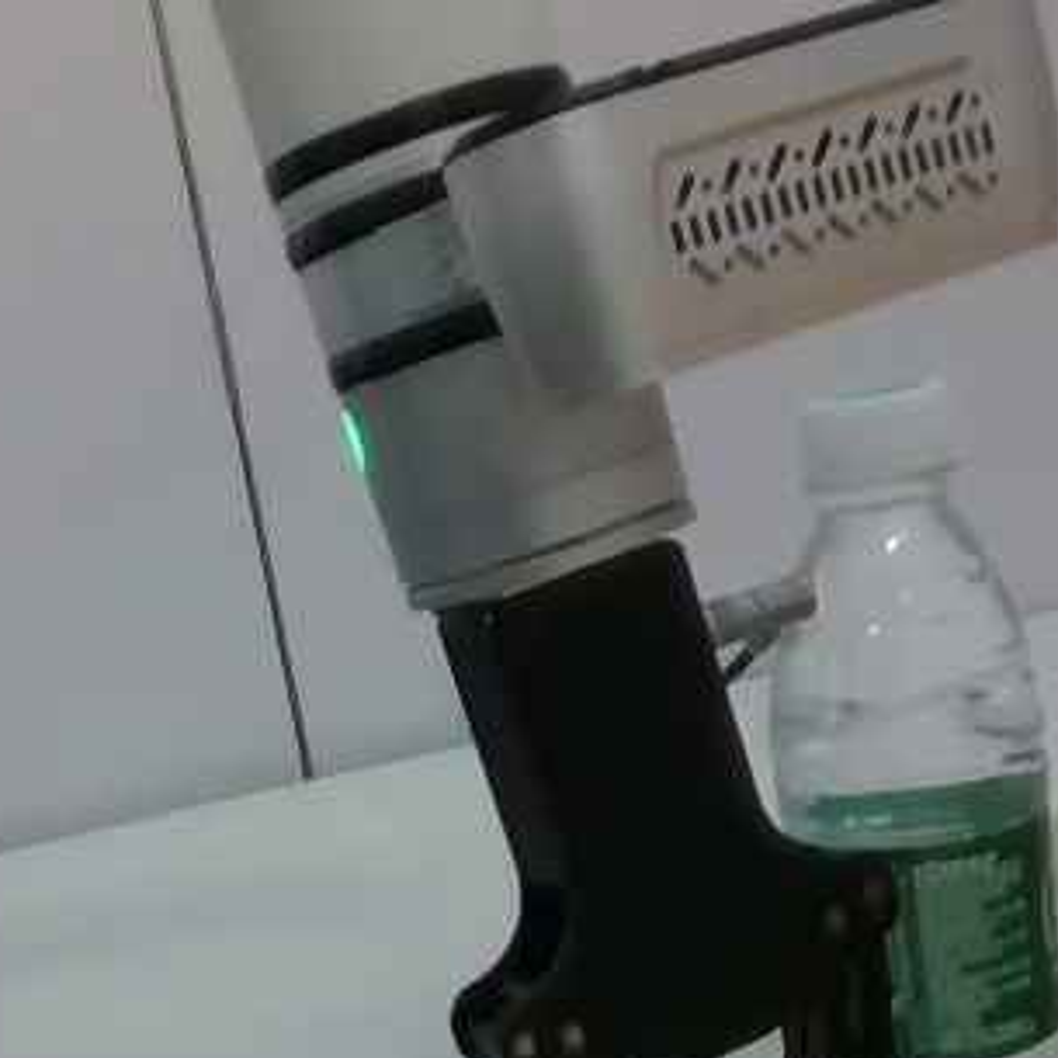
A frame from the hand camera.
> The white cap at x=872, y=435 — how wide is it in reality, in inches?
That'd be about 0.8 inches.
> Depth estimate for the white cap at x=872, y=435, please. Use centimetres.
44.3 centimetres or so.
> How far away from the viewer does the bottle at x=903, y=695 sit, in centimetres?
Somewhere near 45.2 centimetres.
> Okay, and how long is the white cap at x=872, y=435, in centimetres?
Roughly 3.0 centimetres.
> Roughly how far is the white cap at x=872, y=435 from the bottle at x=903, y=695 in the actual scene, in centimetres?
5.6 centimetres
